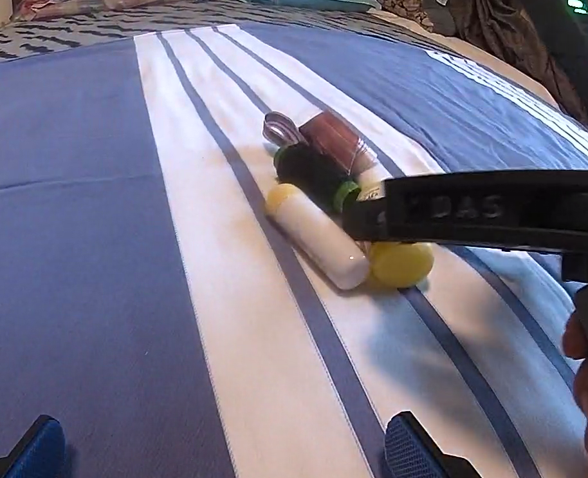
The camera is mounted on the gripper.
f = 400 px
Figure out the depth difference between pixel (360, 122) and the closer pixel (217, 288)
Measure in millimetres. Return JSON.
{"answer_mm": 169}

Looking from the camera, how much further away is pixel (550, 309) than pixel (555, 411), in millimetres? Return JSON.
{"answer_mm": 48}

Depth of pixel (180, 116) from the viewer, in millimetres? Return JSON.
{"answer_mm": 311}

